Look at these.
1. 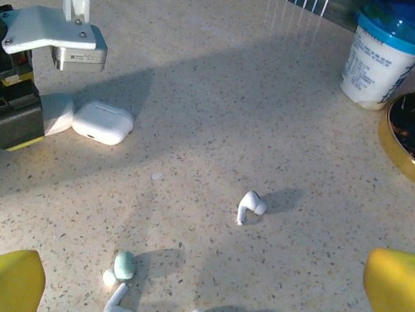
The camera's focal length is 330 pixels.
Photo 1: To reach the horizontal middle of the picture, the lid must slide left.
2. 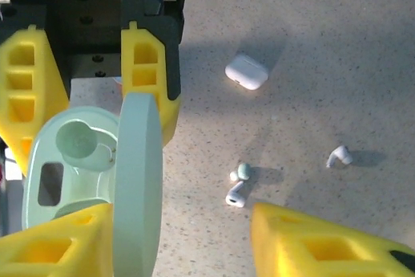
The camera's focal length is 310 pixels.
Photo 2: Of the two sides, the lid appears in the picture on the left.
